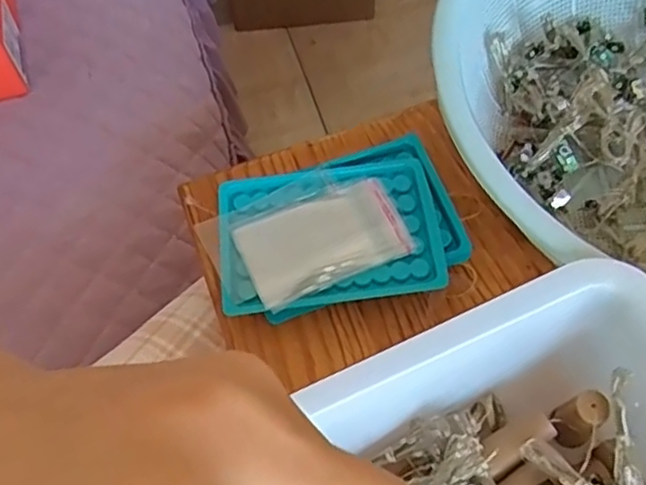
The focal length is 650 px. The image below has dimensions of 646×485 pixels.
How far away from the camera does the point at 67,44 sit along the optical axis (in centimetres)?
64.8

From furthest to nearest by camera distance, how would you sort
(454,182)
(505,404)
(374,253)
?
(454,182) → (374,253) → (505,404)

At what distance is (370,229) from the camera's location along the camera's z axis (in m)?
0.398

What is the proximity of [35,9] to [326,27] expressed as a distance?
687 mm

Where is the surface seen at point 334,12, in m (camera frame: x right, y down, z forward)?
(0.022, -0.444, 1.245)

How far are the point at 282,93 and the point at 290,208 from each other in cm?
78.4

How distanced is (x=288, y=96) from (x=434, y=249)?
818 mm

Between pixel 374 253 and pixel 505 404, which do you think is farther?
pixel 374 253

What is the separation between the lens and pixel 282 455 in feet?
0.295

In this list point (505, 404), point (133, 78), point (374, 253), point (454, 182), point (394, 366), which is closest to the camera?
point (394, 366)

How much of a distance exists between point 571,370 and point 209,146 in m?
0.401

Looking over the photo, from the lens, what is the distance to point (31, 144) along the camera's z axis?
578mm

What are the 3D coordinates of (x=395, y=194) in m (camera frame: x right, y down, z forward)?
(0.047, -0.031, 0.414)

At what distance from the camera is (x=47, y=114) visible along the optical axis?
589 millimetres

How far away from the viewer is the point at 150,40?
2.137 ft

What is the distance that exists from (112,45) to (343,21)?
2.297 feet

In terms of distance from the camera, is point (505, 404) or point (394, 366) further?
point (505, 404)

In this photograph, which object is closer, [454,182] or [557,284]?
[557,284]

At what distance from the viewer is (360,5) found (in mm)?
1243

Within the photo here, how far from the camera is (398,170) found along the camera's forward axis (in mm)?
423

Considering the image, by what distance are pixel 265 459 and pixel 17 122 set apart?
584 millimetres

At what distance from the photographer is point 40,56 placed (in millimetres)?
634

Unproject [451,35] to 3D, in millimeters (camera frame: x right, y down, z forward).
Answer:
(72, -117, 365)
